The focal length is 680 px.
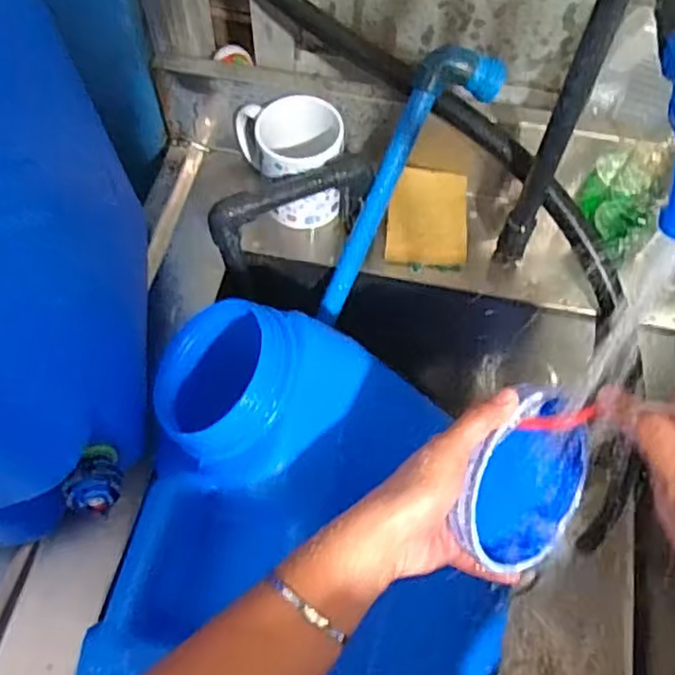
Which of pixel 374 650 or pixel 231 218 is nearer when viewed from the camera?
pixel 374 650

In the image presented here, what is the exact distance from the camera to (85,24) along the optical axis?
2.056 ft

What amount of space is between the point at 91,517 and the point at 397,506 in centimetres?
27.3

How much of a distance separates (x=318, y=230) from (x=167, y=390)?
26.2 centimetres

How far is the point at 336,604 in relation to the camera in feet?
1.20

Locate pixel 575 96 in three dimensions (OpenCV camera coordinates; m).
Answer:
(0.166, -0.168, 0.476)

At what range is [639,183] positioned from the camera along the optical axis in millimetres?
575

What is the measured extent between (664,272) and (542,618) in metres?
0.45

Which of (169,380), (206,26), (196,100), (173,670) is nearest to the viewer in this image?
(173,670)

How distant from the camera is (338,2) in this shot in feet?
2.31

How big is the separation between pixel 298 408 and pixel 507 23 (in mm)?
458

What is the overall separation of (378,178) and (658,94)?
233 mm

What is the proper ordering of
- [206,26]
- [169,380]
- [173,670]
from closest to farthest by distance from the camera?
[173,670], [169,380], [206,26]

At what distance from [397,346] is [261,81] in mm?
333

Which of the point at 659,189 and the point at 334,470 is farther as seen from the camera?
the point at 659,189

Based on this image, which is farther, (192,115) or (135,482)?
(192,115)

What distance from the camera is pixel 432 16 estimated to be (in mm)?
690

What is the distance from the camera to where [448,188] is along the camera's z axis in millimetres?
646

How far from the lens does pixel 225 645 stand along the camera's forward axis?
33.8 cm

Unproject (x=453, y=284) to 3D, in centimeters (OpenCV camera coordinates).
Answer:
(11.2, -5.2, 65.9)

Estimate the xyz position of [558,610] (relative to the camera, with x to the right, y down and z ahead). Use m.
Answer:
(0.267, 0.330, 0.826)

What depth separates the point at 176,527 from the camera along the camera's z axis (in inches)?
17.86

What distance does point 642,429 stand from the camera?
34.0cm
